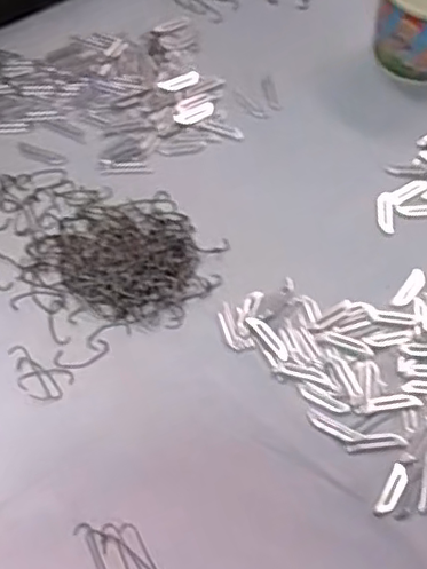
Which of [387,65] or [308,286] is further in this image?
[387,65]

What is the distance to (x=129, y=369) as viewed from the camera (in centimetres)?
47.5

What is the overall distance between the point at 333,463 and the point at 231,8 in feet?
1.499

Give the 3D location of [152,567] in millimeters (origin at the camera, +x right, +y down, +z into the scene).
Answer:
(-37, 174, 401)

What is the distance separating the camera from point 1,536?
0.404m

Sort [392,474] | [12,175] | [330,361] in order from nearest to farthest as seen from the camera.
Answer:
[392,474], [330,361], [12,175]

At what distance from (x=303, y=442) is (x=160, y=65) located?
0.363m

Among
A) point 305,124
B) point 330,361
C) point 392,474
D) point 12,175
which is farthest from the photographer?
point 305,124

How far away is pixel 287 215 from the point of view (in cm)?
55.8

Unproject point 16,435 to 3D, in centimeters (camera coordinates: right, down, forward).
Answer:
(-12.9, 9.9, 43.9)

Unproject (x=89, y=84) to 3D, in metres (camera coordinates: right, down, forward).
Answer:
(-0.106, -0.167, 0.621)

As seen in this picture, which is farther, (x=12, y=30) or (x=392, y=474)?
(x=12, y=30)

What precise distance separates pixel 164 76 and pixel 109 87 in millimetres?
49

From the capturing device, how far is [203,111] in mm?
612

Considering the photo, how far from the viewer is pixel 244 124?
2.009 feet

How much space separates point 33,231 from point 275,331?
0.655 feet

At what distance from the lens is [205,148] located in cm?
59.3

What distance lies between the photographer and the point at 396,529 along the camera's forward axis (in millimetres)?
419

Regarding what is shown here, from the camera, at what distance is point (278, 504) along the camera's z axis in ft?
1.398

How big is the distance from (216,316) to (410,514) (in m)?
0.192

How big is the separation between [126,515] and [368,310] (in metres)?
0.232

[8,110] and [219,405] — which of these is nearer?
[219,405]

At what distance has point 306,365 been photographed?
1.588ft
